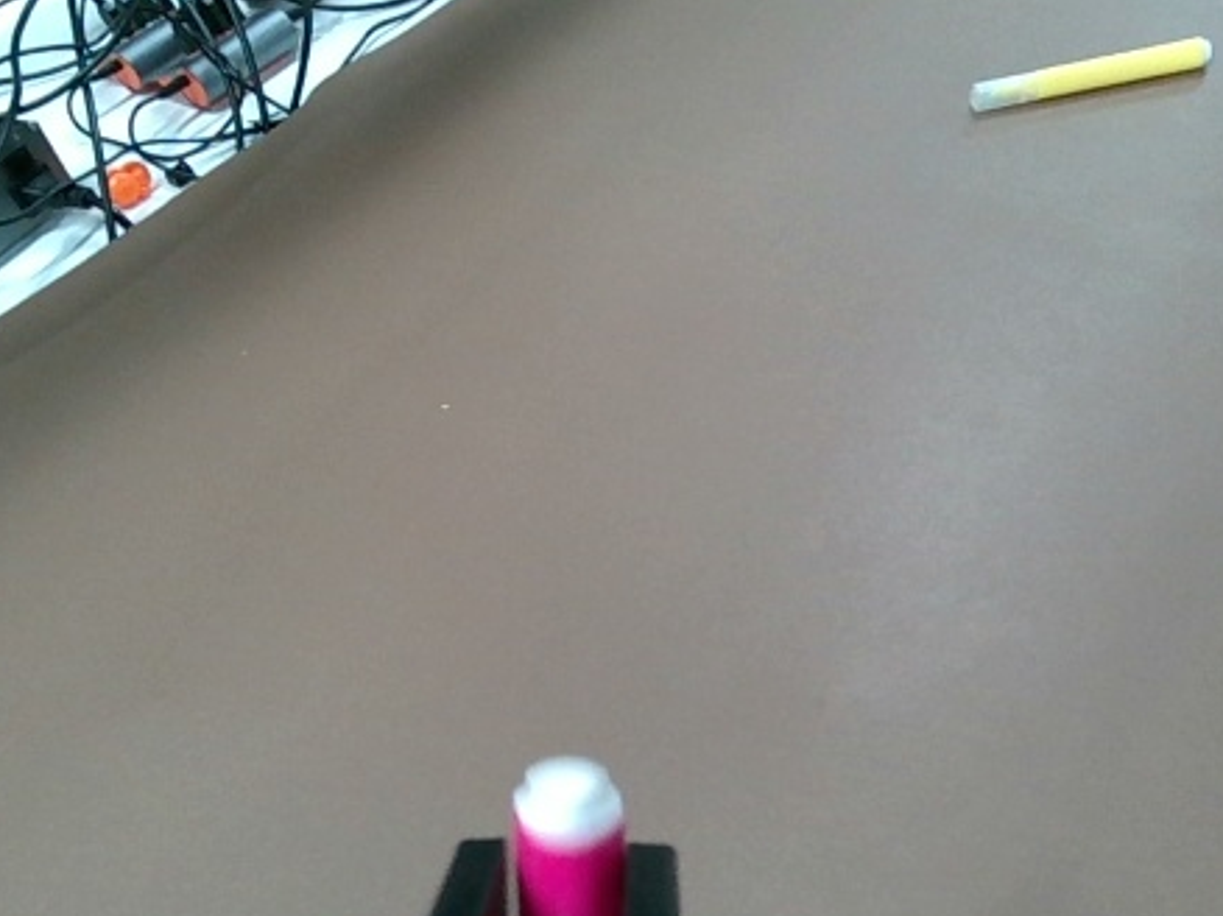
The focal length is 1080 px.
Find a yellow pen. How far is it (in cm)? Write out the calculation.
Position in the image: (1176, 57)
Opposite edges: (969, 99), (1210, 51)
Apparent span = √((1210 − 969)² + (99 − 51)²) = 246 px
Actual span ≈ 13.4 cm
Distance = focal length × actual span ÷ apparent span = 1080 × 13.4 ÷ 246 = 58.8 cm
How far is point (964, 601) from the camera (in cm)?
39.8
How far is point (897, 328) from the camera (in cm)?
49.9
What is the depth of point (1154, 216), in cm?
52.2
